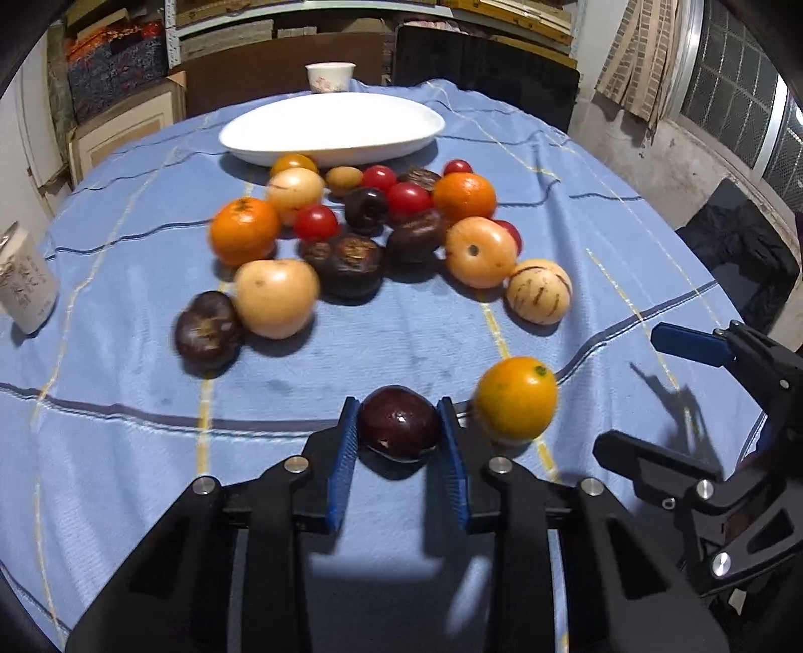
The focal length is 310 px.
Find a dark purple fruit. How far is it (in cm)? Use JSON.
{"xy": [397, 422], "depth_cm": 10.2}
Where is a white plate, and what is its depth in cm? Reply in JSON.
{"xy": [336, 128], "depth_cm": 32.0}
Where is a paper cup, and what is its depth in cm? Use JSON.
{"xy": [332, 76], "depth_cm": 32.8}
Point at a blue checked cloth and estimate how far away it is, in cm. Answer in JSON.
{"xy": [372, 585], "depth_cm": 8.9}
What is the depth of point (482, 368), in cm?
15.3
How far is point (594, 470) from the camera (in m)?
0.110
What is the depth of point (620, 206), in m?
0.294
